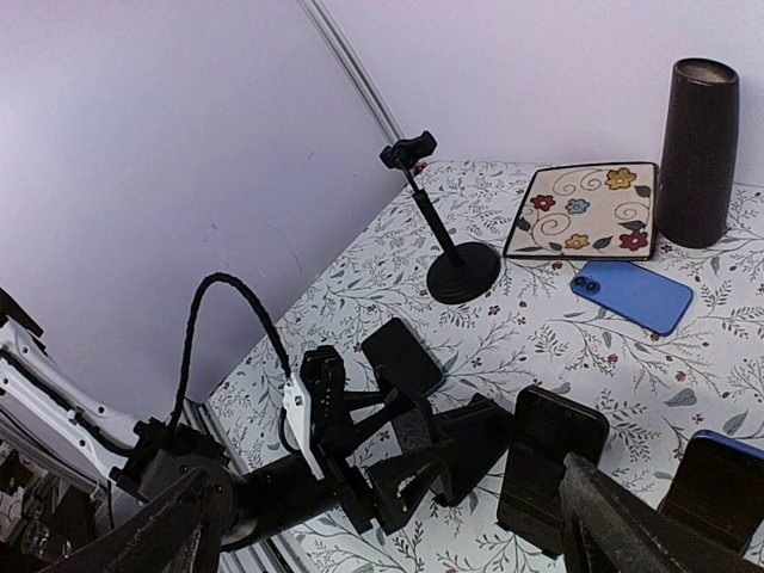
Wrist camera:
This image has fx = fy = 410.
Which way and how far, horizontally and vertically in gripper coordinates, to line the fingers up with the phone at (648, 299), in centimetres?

Right 29.8cm / down 9.4cm.

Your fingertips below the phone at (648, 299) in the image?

Yes.

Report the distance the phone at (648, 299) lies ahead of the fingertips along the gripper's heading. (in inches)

11.1in.

